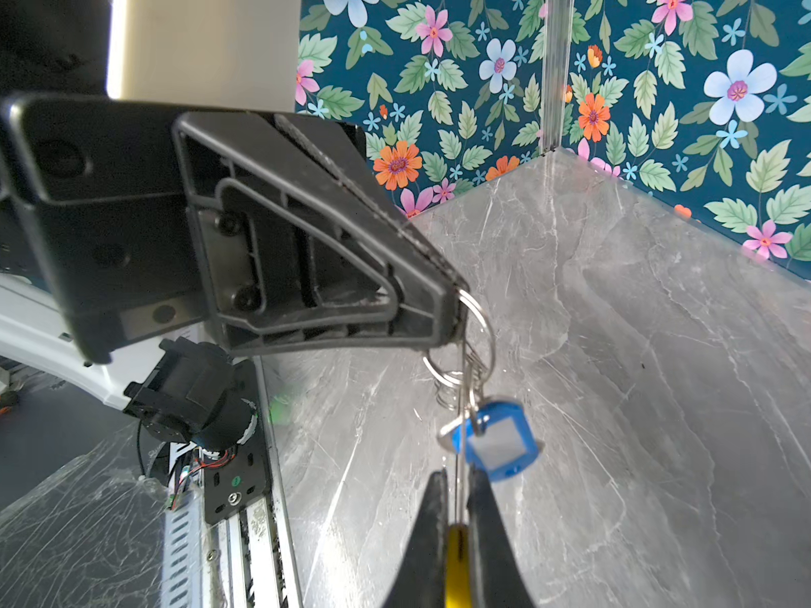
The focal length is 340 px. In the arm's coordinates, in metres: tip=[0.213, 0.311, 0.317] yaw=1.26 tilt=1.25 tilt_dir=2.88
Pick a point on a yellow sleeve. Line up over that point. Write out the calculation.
Yellow sleeve: at (455, 558)
Going straight down, the gripper lands at: (500, 600)
Offset right in the image: about 0.004 m
Offset up in the image: about -0.019 m, ignoring height (the point only appears above the landing spot because of the viewpoint)
Image right, in the arm's axes = (cos(yaw), sin(yaw)) = (cos(1.26), sin(1.26)) = (0.306, 0.952)
Image up, in the arm's axes = (-sin(yaw), cos(yaw)) = (-0.952, 0.306)
Move = offset right * image right + offset up * image up = 0.004 * (0.306, 0.952) + (-0.019) * (-0.952, 0.306) = (0.019, -0.002) m
Target = tip + move = (0.213, 0.311) + (0.019, -0.002) = (0.232, 0.309) m
Length of the move = sqrt(0.019^2 + (-0.002)^2) = 0.019 m
Lined up already (within 0.02 m)? 0.019 < 0.02, so yes
